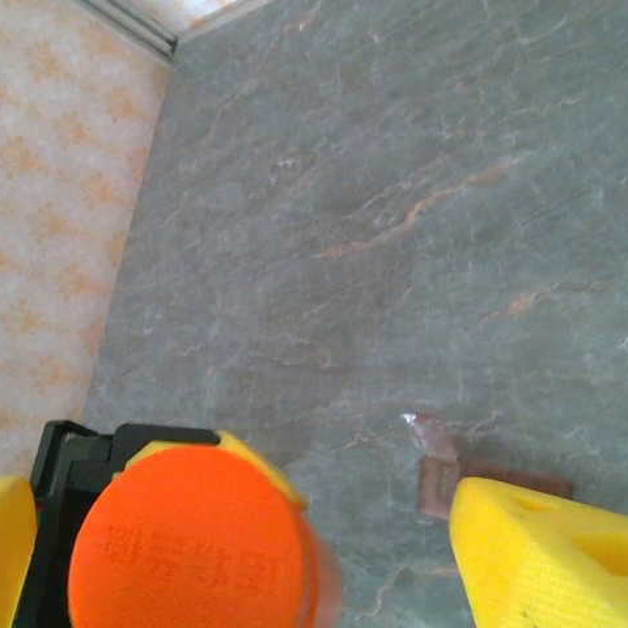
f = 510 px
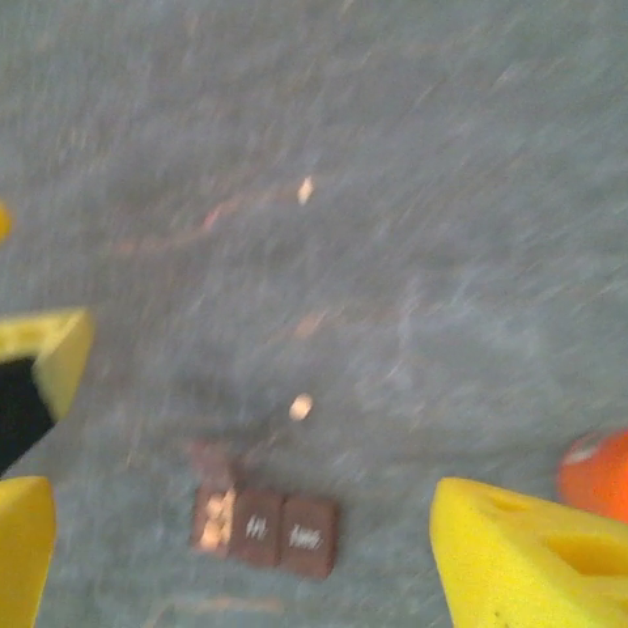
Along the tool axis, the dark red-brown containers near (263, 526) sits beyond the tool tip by five inches.
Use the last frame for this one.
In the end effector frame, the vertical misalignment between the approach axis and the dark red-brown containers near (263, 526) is six inches down.
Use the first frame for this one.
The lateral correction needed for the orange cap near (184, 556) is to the left.
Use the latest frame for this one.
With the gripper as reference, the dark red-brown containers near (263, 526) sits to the right.
